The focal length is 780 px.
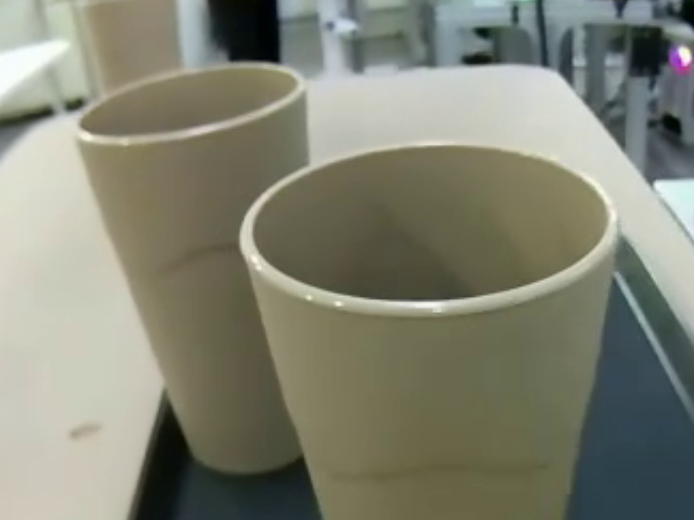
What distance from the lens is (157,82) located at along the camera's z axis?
0.312 metres

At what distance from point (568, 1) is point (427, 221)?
1.912 meters

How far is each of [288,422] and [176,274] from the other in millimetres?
85

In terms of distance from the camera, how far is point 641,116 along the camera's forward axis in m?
2.091

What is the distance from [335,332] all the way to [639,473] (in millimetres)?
210

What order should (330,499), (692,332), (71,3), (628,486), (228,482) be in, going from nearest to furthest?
(330,499)
(628,486)
(228,482)
(692,332)
(71,3)

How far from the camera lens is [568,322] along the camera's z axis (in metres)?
0.152

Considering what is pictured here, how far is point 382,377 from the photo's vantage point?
0.501 ft

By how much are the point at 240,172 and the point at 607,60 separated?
2402mm

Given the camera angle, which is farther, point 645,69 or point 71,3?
point 71,3

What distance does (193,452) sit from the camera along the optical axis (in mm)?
332

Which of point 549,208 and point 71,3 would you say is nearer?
point 549,208

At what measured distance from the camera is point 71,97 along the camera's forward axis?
386.3 centimetres

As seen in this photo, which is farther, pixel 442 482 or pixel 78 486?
pixel 78 486

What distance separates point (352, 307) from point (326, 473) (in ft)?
0.186

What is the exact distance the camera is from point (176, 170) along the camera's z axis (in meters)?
0.250

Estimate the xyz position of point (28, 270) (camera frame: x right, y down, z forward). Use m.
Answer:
(-0.231, 0.003, 0.537)

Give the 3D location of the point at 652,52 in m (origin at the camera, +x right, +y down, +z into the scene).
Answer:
(0.825, -0.593, 1.995)

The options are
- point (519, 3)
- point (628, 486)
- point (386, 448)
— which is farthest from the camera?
point (519, 3)

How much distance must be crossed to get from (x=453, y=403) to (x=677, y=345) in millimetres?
255

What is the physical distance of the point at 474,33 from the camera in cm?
217.9

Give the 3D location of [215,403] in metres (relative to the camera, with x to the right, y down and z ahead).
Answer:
(-0.053, 0.056, 0.304)

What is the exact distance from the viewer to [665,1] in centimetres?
259.8
